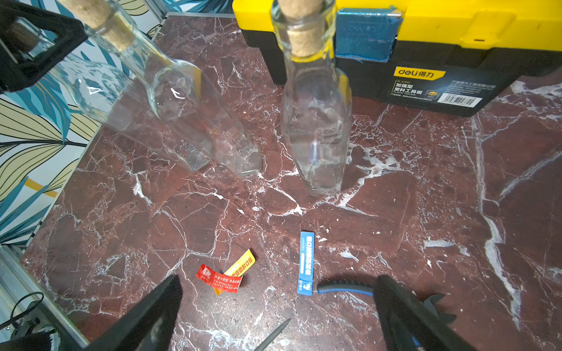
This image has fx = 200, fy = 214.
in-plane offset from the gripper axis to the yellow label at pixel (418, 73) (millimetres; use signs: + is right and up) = 183, 81
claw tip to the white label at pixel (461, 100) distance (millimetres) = 334
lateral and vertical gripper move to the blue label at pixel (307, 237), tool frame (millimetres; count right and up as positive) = 47, -129
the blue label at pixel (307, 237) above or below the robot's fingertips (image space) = above
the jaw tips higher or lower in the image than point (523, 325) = higher
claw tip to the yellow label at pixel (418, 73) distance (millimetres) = 298
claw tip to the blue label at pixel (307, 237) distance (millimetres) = 217
